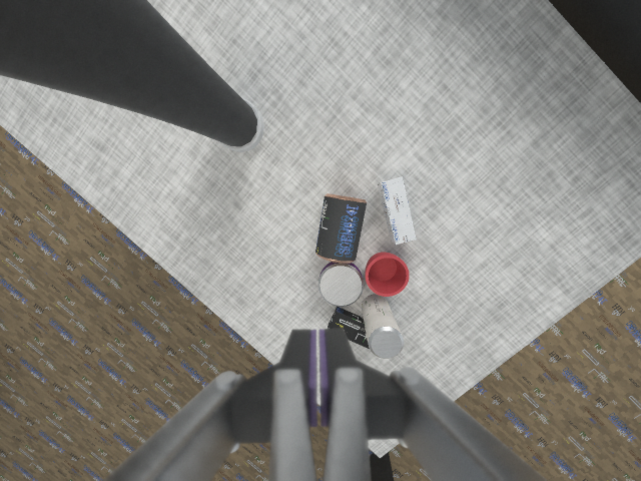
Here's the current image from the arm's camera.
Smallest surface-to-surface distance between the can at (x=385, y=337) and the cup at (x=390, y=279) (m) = 0.017
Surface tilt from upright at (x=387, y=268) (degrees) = 90
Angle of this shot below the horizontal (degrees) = 79
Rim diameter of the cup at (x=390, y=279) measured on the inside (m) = 0.065
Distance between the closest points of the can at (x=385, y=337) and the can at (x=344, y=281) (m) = 0.017
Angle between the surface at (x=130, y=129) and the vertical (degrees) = 90
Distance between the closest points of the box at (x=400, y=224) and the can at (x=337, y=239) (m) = 0.030
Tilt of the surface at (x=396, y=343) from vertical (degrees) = 87
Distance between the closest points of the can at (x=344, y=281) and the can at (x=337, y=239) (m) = 0.009
